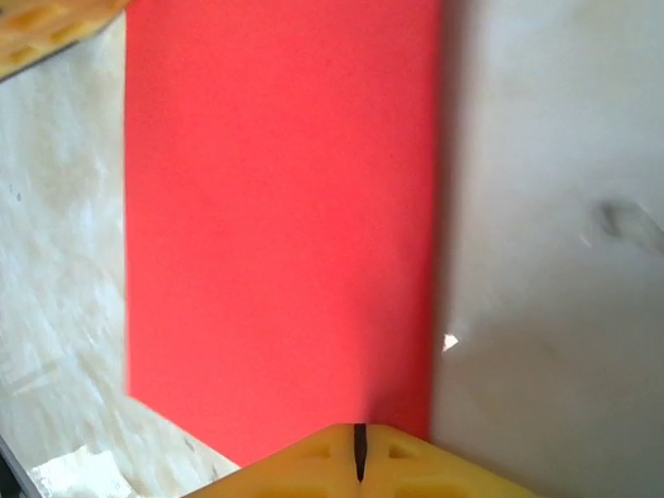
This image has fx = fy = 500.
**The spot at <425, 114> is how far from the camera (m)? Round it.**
0.07 m.

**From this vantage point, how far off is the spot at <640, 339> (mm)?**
59 mm.

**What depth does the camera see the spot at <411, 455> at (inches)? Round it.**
3 in.

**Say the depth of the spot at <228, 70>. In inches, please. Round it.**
4 in.

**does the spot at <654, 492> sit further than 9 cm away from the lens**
Nope.

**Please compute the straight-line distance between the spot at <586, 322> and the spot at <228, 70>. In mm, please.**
83 mm.

